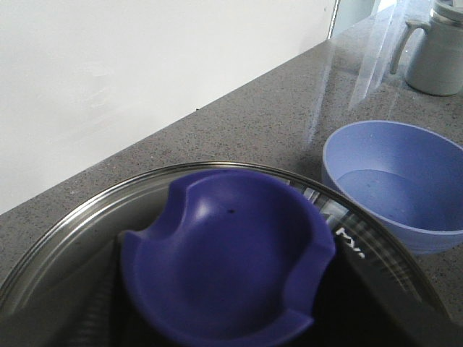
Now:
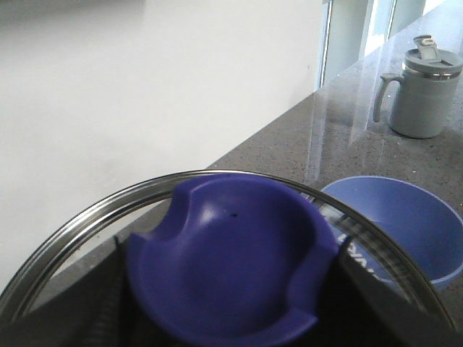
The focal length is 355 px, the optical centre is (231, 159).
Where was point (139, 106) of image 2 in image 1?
[136, 17]
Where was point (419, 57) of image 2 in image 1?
[451, 4]
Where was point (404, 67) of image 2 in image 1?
[433, 14]
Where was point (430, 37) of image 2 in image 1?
out of view
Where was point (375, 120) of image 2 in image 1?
[391, 72]
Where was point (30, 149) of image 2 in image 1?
[5, 45]
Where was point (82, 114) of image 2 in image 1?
[69, 13]
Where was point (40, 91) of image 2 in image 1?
out of view
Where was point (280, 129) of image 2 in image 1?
[288, 73]
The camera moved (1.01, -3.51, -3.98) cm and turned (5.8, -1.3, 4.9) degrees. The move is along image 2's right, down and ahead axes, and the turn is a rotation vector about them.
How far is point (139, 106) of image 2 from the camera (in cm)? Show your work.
Match in image 1: (136, 17)
Lens distortion: small
With the camera's turn undone = (136, 17) rotated by (-5.8, 1.3, -4.9) degrees = (138, 66)
Shift in y = 66 − 106 = -40 px
Pixels from centre = 66 − 159 = -93 px
Depth = (focal length × move down − pixels from centre × move ahead) ÷ shift = (355 × (-3.51) − (-93) × (-3.98)) ÷ (-40) = (-1246.05 − 370.14) ÷ (-40) = -1616.19 ÷ (-40) = 40.4 cm
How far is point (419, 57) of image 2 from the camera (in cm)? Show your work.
Match in image 1: (451, 4)
Lens distortion: small
With the camera's turn undone = (451, 4) rotated by (-5.8, 1.3, -4.9) degrees = (441, 26)
Shift in y = 26 − 57 = -31 px
Pixels from centre = 26 − 159 = -133 px
Depth = (focal length × move down − pixels from centre × move ahead) ÷ shift = (355 × (-3.51) − (-133) × (-3.98)) ÷ (-31) = (-1246.05 − 529.34) ÷ (-31) = -1775.39 ÷ (-31) = 57.3 cm
